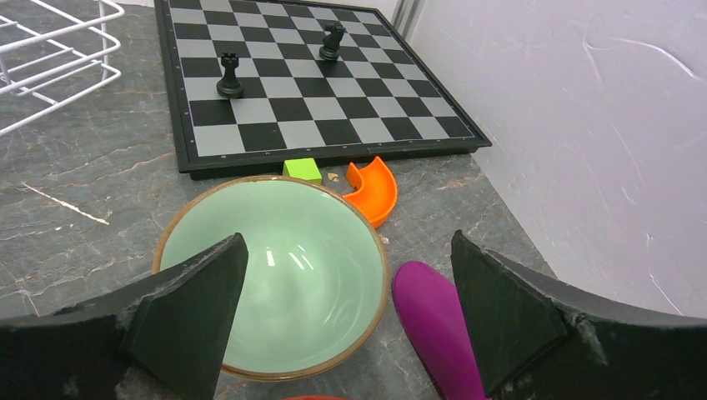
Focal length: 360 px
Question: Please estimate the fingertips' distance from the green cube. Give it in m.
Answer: 0.152 m, roughly.

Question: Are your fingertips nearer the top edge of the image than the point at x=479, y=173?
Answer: No.

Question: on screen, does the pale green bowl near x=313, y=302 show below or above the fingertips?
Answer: The pale green bowl near x=313, y=302 appears below the fingertips in the picture.

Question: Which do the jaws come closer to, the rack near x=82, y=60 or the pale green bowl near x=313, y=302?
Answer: The pale green bowl sits closer.

